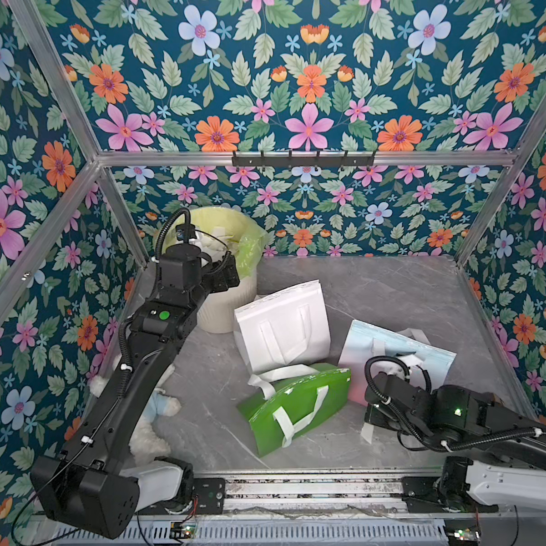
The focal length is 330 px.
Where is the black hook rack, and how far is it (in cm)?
(262, 161), 93.5 cm
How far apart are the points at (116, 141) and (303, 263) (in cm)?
69.3
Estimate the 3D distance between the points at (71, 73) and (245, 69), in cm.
41.6
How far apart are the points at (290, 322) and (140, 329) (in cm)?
41.2
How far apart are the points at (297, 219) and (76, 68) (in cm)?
70.1
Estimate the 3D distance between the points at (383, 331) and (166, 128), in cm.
76.9
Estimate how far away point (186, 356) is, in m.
0.986
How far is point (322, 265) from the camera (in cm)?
122.1
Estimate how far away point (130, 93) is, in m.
0.825
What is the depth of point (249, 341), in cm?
80.9
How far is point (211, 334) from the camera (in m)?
1.026
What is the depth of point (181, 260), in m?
0.522
